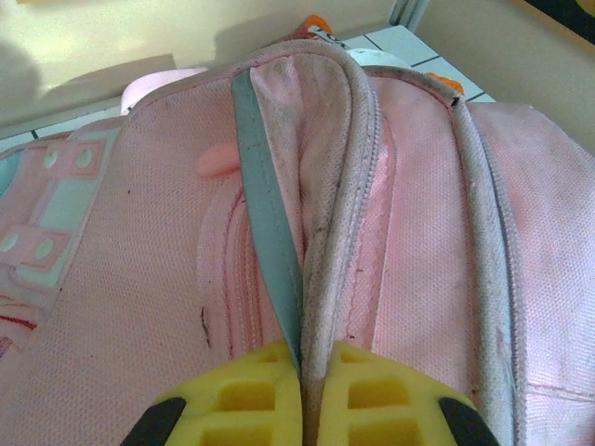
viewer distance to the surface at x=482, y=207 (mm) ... 108
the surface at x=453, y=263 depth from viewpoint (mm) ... 106
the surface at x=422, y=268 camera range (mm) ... 107
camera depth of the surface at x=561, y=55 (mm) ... 530
